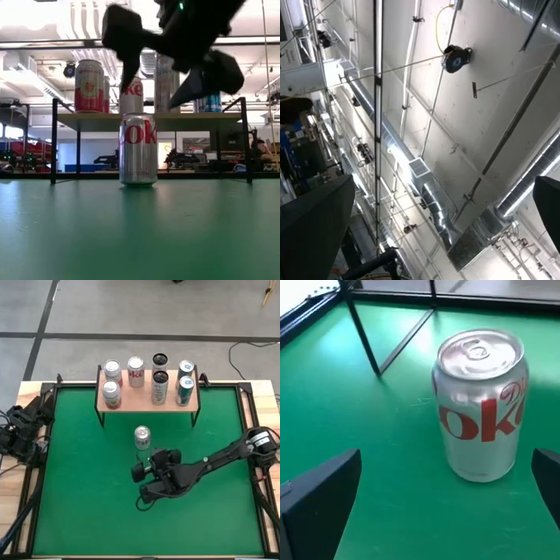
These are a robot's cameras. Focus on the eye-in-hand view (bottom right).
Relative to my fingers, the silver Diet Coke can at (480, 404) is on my right.
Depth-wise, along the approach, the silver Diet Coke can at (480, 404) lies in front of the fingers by 0.054 meters.
